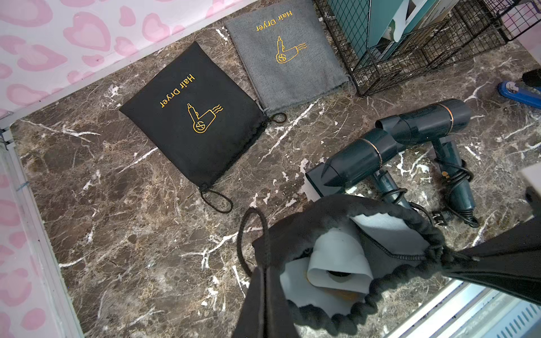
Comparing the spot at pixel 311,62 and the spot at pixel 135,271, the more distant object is the spot at pixel 311,62.
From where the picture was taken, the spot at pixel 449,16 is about 47.1 centimeters away.
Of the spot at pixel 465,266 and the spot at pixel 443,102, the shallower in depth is the spot at pixel 465,266.
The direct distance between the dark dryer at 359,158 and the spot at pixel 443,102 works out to 20.5 centimeters.
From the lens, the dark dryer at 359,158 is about 33.2 centimeters away.
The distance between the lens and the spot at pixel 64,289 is 33.6 centimeters.
